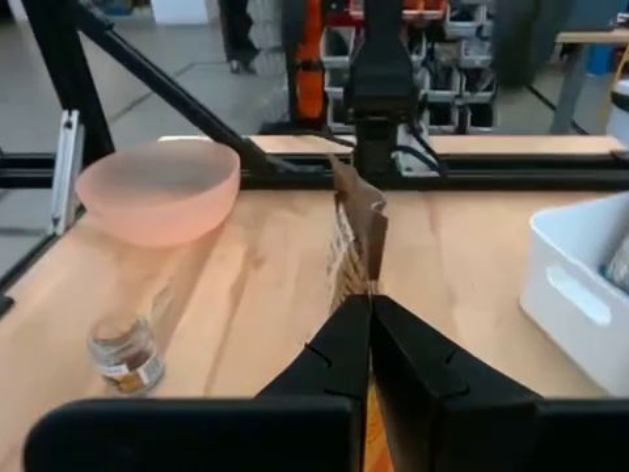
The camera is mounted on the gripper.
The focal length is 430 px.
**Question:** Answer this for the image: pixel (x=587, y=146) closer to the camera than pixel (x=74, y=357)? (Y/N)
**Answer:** N.

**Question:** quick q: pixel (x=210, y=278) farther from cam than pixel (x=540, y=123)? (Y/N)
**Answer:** N.

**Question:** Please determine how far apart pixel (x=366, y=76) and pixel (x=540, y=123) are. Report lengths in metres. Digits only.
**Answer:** 2.761

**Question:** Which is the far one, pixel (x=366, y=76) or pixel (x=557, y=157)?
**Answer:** pixel (x=557, y=157)

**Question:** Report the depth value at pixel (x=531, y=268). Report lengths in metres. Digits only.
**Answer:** 0.330

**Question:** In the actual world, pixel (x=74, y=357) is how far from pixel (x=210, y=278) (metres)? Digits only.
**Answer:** 0.130

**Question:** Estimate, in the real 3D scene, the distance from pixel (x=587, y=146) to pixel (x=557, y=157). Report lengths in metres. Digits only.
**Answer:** 0.096

